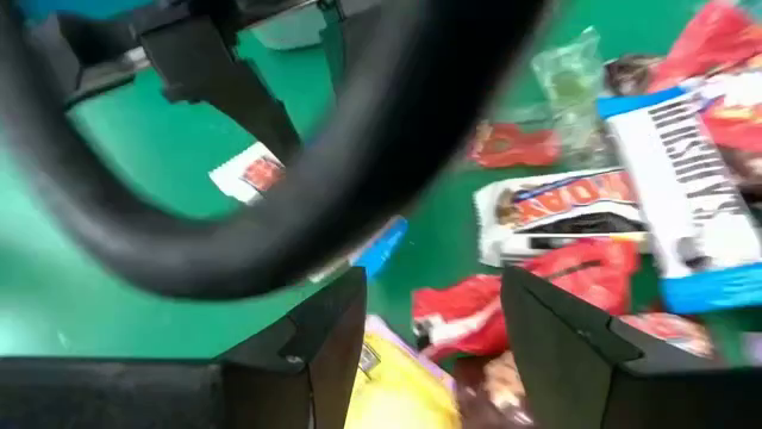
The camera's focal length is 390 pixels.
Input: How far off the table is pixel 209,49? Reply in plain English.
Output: Pixel 209,49 is 108 mm above the table.
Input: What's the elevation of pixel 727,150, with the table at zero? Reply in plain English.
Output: Measured up from the table, pixel 727,150 is at 19 mm.
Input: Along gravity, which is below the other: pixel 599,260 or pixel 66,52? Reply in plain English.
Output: Of pixel 599,260 and pixel 66,52, pixel 599,260 is lower.
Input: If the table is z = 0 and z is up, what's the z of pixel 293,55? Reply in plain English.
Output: Measured up from the table, pixel 293,55 is at 0 mm.
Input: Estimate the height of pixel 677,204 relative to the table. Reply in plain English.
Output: Relative to the table, the height of pixel 677,204 is 28 mm.
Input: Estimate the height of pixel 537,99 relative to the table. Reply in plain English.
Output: Measured up from the table, pixel 537,99 is at 0 mm.
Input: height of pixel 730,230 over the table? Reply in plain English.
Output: Relative to the table, the height of pixel 730,230 is 29 mm.
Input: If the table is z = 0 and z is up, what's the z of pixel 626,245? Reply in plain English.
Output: Relative to the table, the height of pixel 626,245 is 18 mm.
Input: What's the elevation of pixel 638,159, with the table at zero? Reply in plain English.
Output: Measured up from the table, pixel 638,159 is at 27 mm.
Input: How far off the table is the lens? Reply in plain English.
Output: The lens's height over the table is 176 mm.
